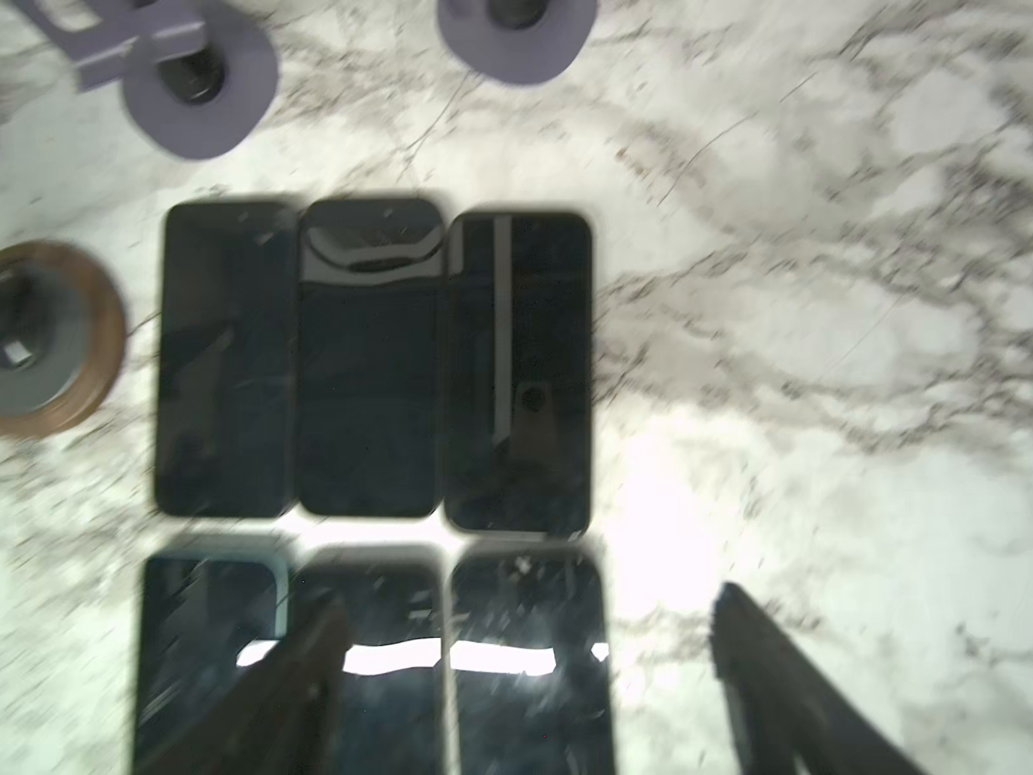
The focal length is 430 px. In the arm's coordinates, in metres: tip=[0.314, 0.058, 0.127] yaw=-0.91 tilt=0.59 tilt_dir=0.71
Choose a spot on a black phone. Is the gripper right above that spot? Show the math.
Black phone: at (370, 243)
Where the gripper would land: (518, 518)
Offset right in the image ~ -0.071 m
Offset up in the image ~ 0.124 m
Image right, in the arm's axes = (cos(yaw), sin(yaw)) = (cos(-0.91), sin(-0.91)) = (0.614, -0.790)
Image up, in the arm's axes = (-sin(yaw), cos(yaw)) = (0.790, 0.614)
Move = offset right * image right + offset up * image up = -0.071 * (0.614, -0.790) + 0.124 * (0.790, 0.614) = (0.054, 0.132) m
Target = tip + move = (0.314, 0.058) + (0.054, 0.132) = (0.368, 0.190) m
Distance to move = sqrt(0.054**2 + 0.132**2) = 0.143 m
Lined up (within 0.02 m)? 0.143 >= 0.02, so no
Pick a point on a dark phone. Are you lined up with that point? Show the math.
Dark phone: at (534, 690)
Where the gripper would land: (518, 518)
Offset right in the image ~ 0.007 m
Offset up in the image ~ -0.075 m
Image right, in the arm's axes = (cos(yaw), sin(yaw)) = (cos(-0.91), sin(-0.91)) = (0.614, -0.790)
Image up, in the arm's axes = (-sin(yaw), cos(yaw)) = (0.790, 0.614)
Move = offset right * image right + offset up * image up = 0.007 * (0.614, -0.790) + (-0.075) * (0.790, 0.614) = (-0.055, -0.052) m
Target = tip + move = (0.314, 0.058) + (-0.055, -0.052) = (0.259, 0.006) m
Distance to move = sqrt((-0.055)**2 + (-0.052)**2) = 0.076 m
Lined up (within 0.02 m)? 0.076 >= 0.02, so no
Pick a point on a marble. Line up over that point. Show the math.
Marble: at (865, 445)
Where the gripper would land: (518, 518)
Offset right in the image ~ 0.167 m
Offset up in the image ~ 0.030 m
Image right, in the arm's axes = (cos(yaw), sin(yaw)) = (cos(-0.91), sin(-0.91)) = (0.614, -0.790)
Image up, in the arm's axes = (-sin(yaw), cos(yaw)) = (0.790, 0.614)
Move = offset right * image right + offset up * image up = 0.167 * (0.614, -0.790) + 0.030 * (0.790, 0.614) = (0.126, -0.114) m
Target = tip + move = (0.314, 0.058) + (0.126, -0.114) = (0.440, -0.056) m
Distance to move = sqrt(0.126**2 + (-0.114)**2) = 0.170 m
Lined up already (within 0.02 m)? 0.170 >= 0.02, so no
